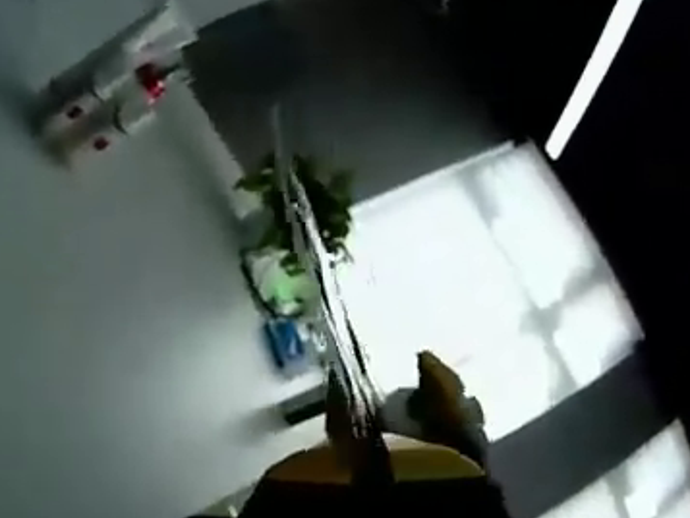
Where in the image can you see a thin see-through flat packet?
(323, 273)

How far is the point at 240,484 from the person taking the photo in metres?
0.449

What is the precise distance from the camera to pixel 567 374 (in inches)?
92.02

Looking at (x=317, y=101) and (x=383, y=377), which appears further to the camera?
(x=317, y=101)

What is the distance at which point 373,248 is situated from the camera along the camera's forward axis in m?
2.717

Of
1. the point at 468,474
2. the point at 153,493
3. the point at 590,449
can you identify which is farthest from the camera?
the point at 590,449

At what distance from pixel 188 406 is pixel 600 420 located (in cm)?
273.4

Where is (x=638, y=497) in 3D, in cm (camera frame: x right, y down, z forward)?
(204.0, 172.6, 198.0)

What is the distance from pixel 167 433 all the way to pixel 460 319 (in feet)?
7.742

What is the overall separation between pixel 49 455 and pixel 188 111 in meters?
1.099

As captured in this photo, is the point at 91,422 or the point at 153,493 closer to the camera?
the point at 91,422

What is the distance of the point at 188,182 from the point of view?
2.739 ft

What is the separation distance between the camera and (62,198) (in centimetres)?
33.6

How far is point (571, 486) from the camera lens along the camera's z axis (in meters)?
2.086

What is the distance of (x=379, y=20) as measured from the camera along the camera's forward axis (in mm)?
3177

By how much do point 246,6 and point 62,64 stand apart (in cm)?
279.7

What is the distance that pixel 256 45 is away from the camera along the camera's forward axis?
3134 millimetres

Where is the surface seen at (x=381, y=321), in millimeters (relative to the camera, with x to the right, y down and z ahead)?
(229, 396, 2563)
